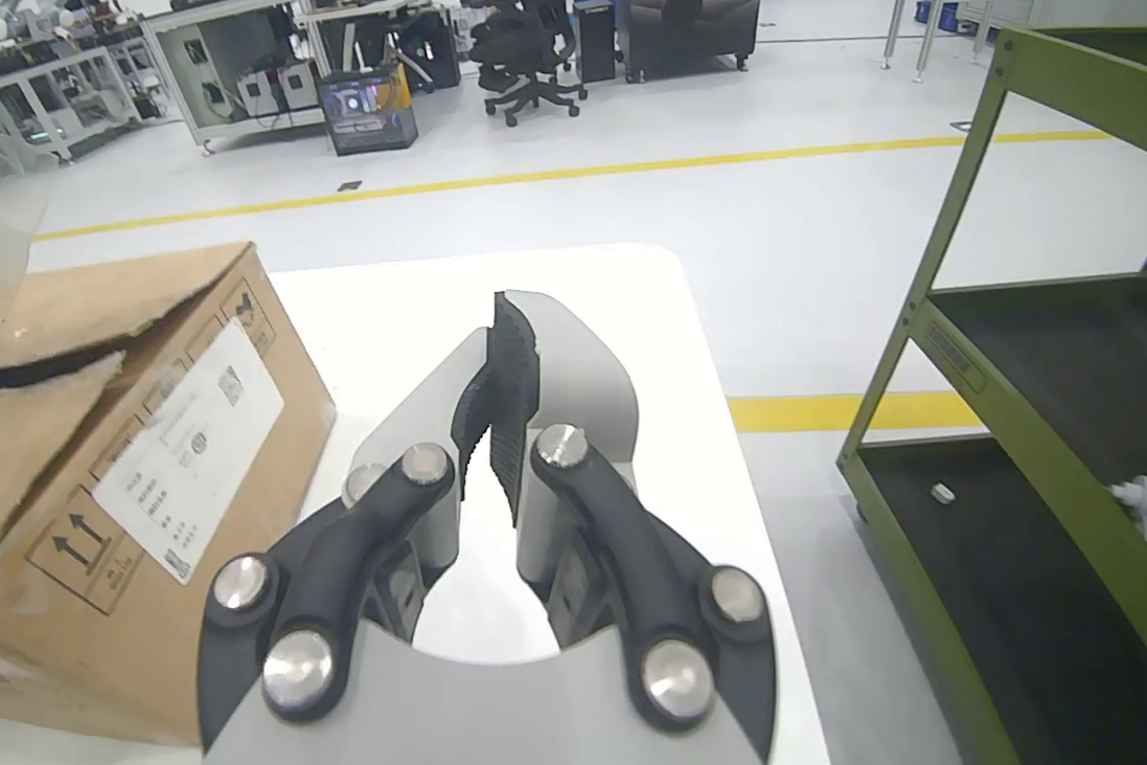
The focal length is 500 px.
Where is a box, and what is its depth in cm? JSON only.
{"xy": [32, 613], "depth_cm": 17.0}
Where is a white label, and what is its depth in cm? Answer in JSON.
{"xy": [177, 478], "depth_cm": 24.4}
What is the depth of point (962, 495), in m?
0.74
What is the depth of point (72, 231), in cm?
270.5
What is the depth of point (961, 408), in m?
0.98
